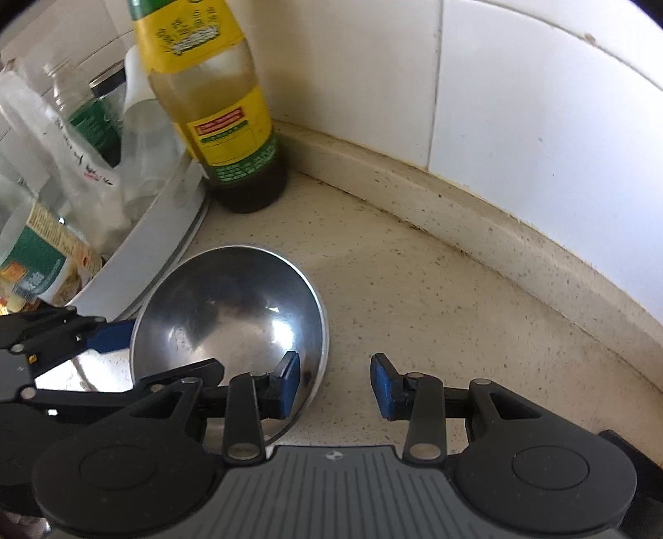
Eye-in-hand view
The scene depth at the tiled wall located at column 538, row 104 is 11 centimeters.
Measured point to point, the tiled wall located at column 538, row 104 and point column 384, row 139 are 11 centimeters apart.
The z-distance from the camera to the speckled stone counter located at column 414, row 290 is 21 centimeters.
From where the picture was taken, point column 135, row 344 is about 14 centimeters away.
